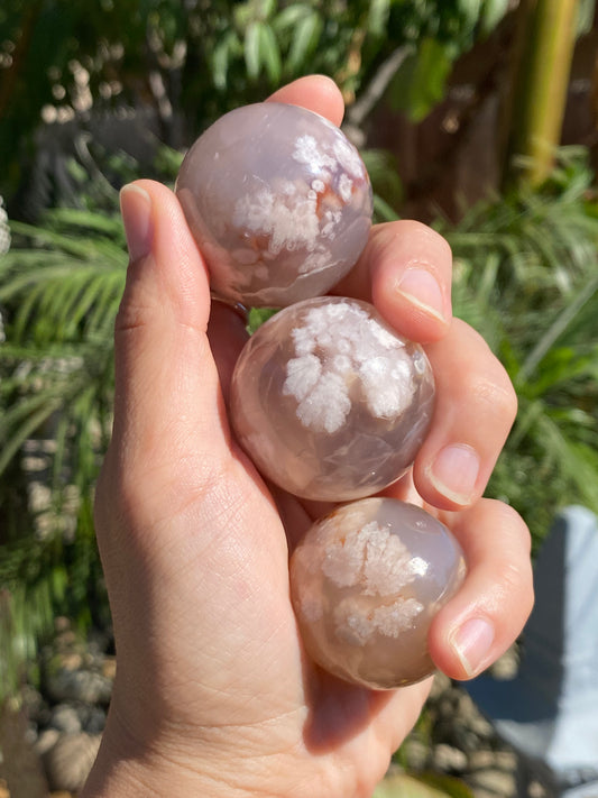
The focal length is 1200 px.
How far does the large agate sphere seen at column 275, row 203 lie from the point of view of this shot?
(A) 51.9 centimetres
(B) 24.8 centimetres
B
How far does the spot at column 277, row 216 lie from the point of view of this shot?
(A) 11.3 centimetres
(B) 54.4 centimetres
(C) 24.8 centimetres
C
How far does the spot at column 373, row 319 lie from the point of view of this shot?
(A) 25.0 centimetres
(B) 15.6 centimetres
A
How far does the spot at column 121, row 531 lie from the point of view of this shot?
(A) 154.3 centimetres
(B) 46.6 centimetres
(C) 84.8 centimetres
(D) 25.6 centimetres
D
How far does the spot at column 445, row 595 lie from the point of view of this shot?
(A) 40.0 centimetres
(B) 15.2 centimetres
(C) 24.7 centimetres
(D) 65.0 centimetres
C
